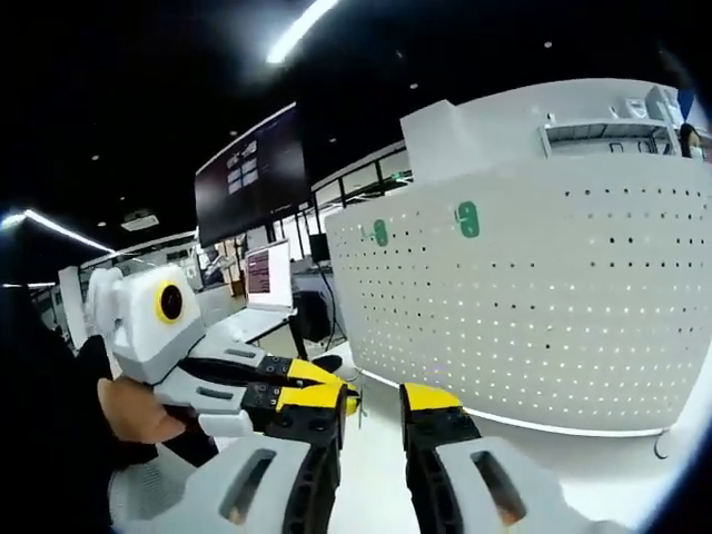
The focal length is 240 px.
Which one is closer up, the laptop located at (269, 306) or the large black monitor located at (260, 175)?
The large black monitor
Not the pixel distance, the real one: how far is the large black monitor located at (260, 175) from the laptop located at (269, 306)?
18.2 in
